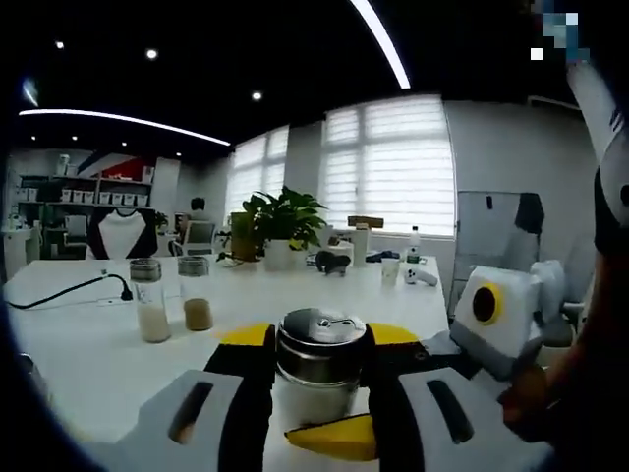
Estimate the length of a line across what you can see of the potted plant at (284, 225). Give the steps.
True size ≈ 29.7 cm
Edge pixels: (252, 236), (318, 215)
Size in pixels = √((318 − 252)² + (236 − 215)²) = 69 px
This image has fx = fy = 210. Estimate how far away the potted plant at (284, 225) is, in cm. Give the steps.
Depth = focal length × true size / size in pixels = 210 × 29.7 / 69 = 90.4 cm
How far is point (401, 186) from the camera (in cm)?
210.5
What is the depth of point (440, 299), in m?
0.501
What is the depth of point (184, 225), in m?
2.115
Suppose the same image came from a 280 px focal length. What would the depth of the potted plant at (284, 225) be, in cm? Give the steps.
Depth = focal length × true size / size in pixels = 280 × 29.7 / 69 = 120.5 cm
